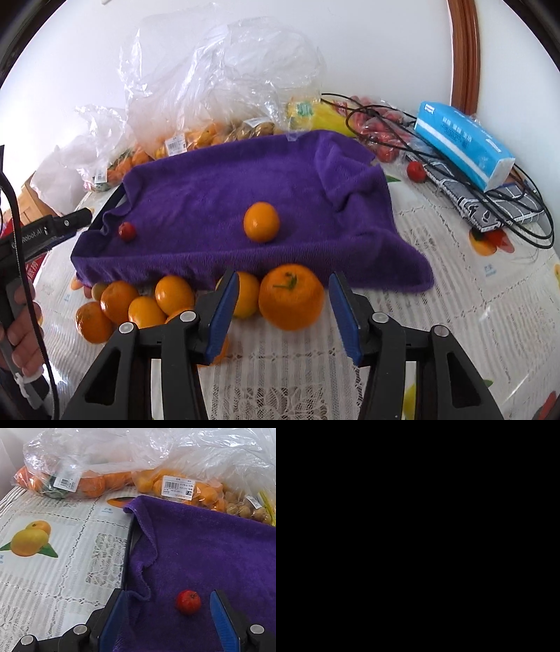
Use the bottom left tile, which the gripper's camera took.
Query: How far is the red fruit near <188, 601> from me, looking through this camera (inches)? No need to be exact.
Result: 6
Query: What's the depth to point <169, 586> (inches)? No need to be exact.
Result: 8
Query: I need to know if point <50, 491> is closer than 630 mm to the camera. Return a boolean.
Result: True
